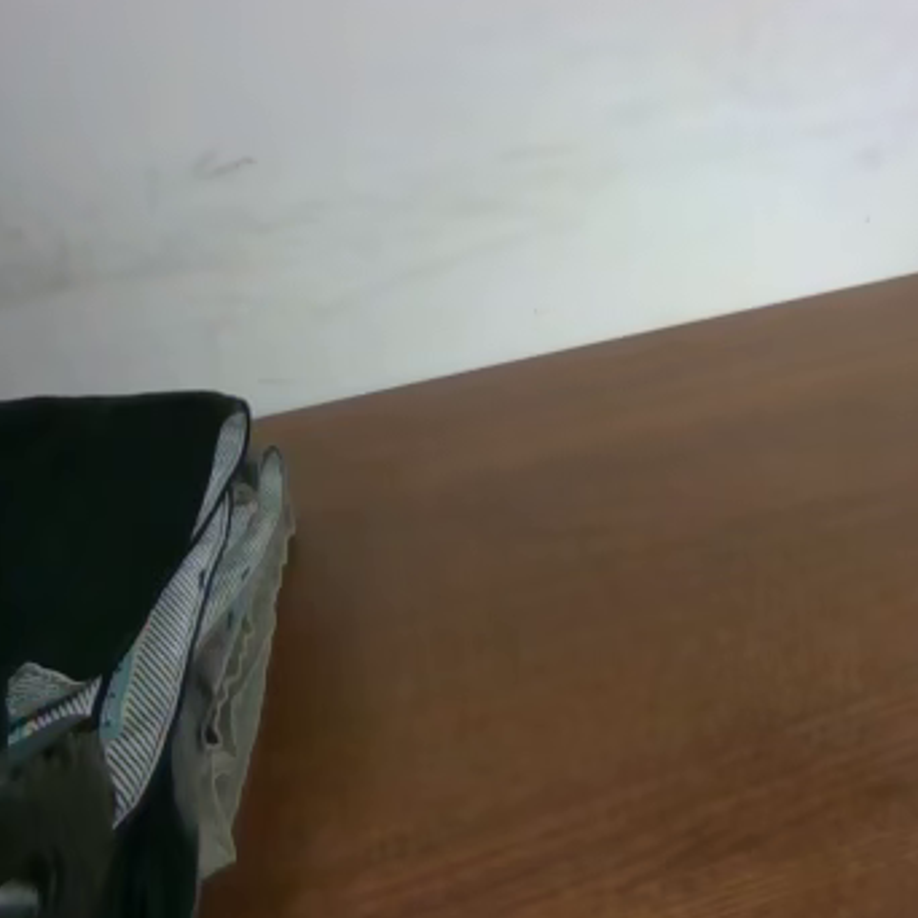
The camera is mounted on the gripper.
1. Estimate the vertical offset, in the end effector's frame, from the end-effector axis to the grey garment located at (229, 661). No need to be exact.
Down: 6 in
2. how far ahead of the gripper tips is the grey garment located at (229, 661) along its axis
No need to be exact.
~8 in
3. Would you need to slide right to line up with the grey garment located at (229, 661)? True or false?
False
